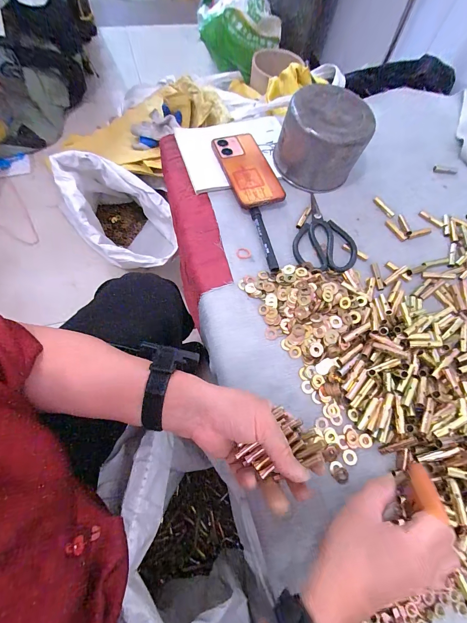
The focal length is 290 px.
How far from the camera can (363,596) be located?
0.718 ft

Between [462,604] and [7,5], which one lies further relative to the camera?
[7,5]

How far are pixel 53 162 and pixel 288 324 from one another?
1.962 feet

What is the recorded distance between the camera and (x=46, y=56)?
79.5cm

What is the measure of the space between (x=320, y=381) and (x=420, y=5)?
96.6cm

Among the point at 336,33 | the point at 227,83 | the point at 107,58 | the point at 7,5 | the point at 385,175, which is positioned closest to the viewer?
the point at 385,175

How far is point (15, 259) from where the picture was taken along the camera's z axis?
2.753 feet

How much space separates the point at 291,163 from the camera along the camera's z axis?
18.33 inches

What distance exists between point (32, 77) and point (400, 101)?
38.09 inches

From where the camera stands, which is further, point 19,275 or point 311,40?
point 311,40

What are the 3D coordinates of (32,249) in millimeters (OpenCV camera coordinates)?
(-600, -184, 857)

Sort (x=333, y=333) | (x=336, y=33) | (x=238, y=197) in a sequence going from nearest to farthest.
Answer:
(x=333, y=333) < (x=238, y=197) < (x=336, y=33)

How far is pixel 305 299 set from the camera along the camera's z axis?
0.387 m

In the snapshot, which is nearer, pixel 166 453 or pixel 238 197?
pixel 166 453

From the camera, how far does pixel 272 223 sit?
0.448m

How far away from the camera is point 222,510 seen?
1.761 feet

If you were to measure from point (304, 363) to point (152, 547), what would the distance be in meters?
0.443

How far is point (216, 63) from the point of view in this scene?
41.79 inches

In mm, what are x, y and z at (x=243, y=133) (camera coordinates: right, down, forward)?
(18, -315, 514)

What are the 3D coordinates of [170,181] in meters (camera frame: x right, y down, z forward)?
(-0.103, -0.212, 0.474)

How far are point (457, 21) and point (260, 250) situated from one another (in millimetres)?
859

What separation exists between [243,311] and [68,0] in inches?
40.26

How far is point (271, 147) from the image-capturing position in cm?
50.9
